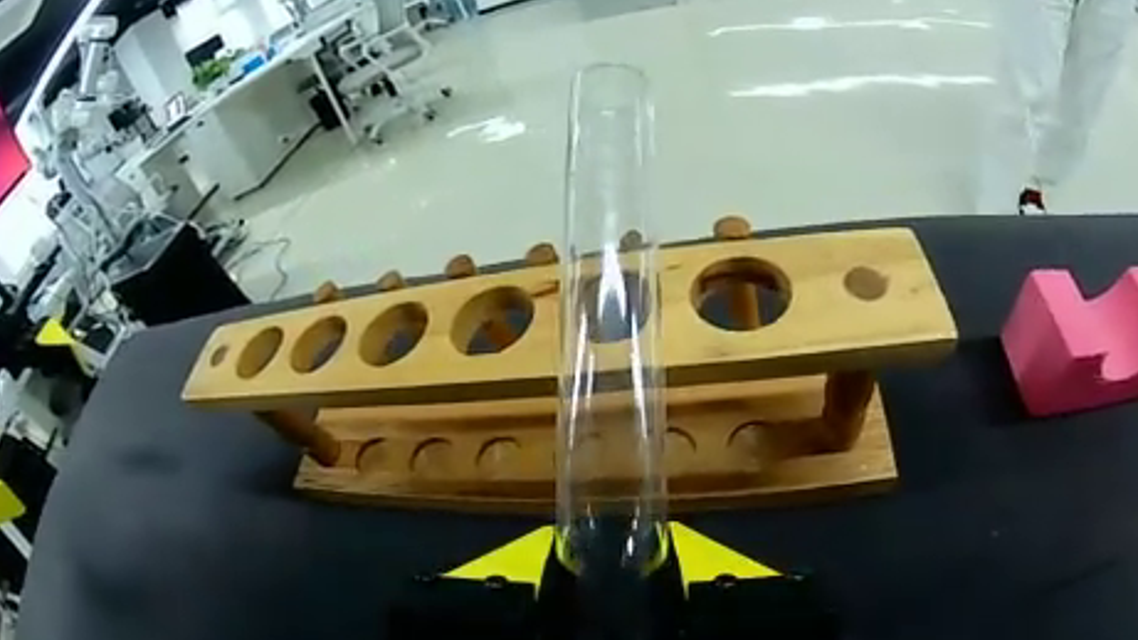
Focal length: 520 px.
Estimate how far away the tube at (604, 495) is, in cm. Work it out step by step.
True span ≈ 2.0 cm
Edge pixels: (559, 495), (665, 495)
Span in the image = 665 - 559 = 106 px
Depth = focal length · true span / span in the image = 520 · 2.0 / 106 = 9.8 cm
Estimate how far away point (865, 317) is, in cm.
10.1
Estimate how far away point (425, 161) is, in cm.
222.1
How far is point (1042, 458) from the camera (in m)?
0.143
